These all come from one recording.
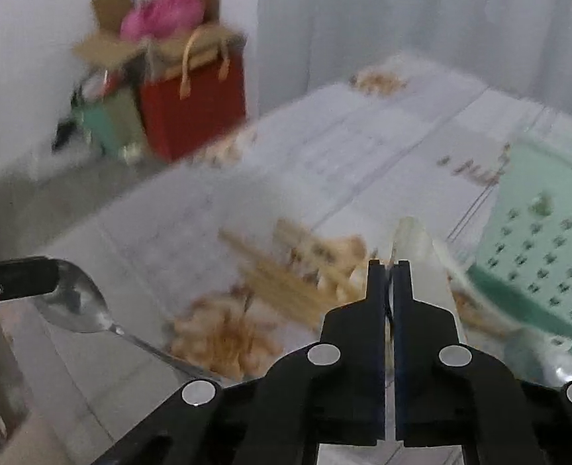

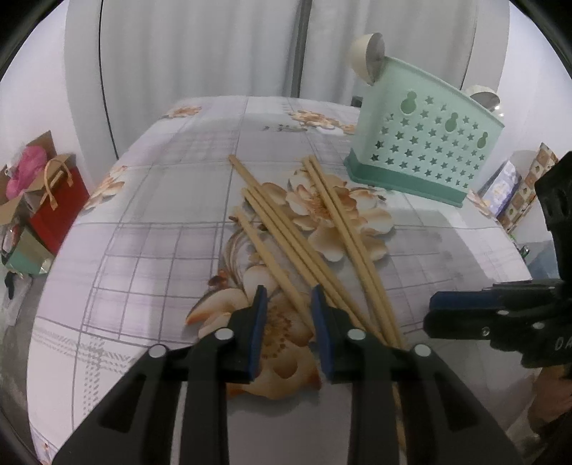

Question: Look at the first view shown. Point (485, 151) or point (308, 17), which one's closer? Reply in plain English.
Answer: That's point (485, 151).

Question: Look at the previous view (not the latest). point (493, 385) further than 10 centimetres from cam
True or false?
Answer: false

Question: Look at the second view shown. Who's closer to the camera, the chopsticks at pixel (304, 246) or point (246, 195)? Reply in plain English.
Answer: Looks like the chopsticks at pixel (304, 246).

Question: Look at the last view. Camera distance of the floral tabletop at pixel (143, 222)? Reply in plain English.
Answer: 15.9 centimetres or so.

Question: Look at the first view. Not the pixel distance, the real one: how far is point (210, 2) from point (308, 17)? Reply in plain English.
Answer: Looks like 35.1 centimetres.

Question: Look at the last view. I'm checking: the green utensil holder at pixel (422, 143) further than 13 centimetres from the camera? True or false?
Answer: true

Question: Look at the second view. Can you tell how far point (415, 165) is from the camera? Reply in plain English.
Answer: Its depth is about 20.8 centimetres.

